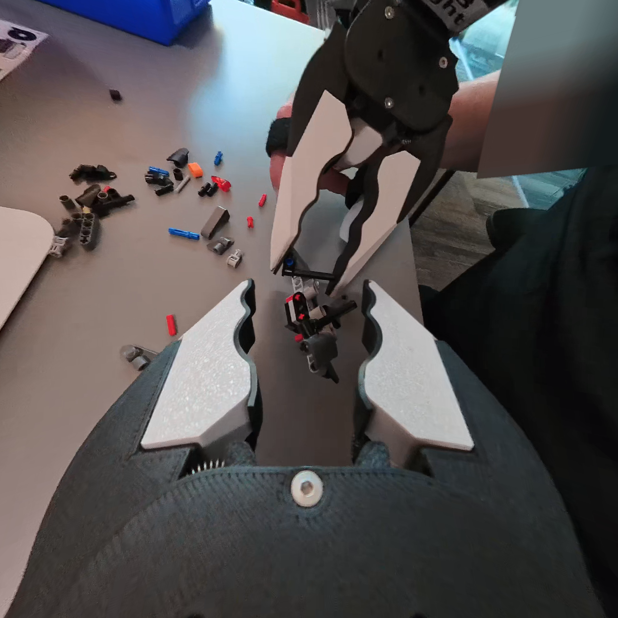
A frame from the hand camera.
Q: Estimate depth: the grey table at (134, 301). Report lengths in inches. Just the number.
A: 7.5
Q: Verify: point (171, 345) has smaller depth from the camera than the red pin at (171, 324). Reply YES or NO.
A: YES
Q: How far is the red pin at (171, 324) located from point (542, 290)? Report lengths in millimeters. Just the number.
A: 274
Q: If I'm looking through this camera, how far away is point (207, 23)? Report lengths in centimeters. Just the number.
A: 39.4
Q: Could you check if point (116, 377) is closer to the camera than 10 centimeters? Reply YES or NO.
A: NO
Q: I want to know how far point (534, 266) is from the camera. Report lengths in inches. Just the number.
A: 8.1
